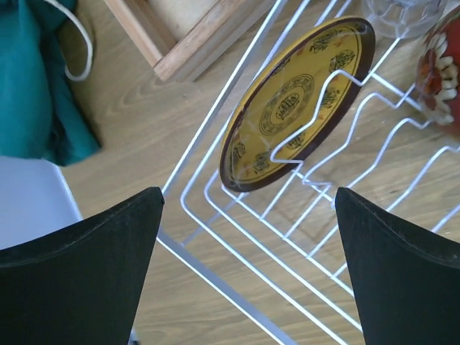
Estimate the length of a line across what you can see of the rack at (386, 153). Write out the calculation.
Physical span ~ 21.7 cm
Opposite edges: (205, 280), (413, 97)
Span in pixels = sqrt((413 - 205)**2 + (280 - 97)**2) = 277 px
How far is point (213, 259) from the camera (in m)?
0.371
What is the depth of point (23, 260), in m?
0.068
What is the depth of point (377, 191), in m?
0.298
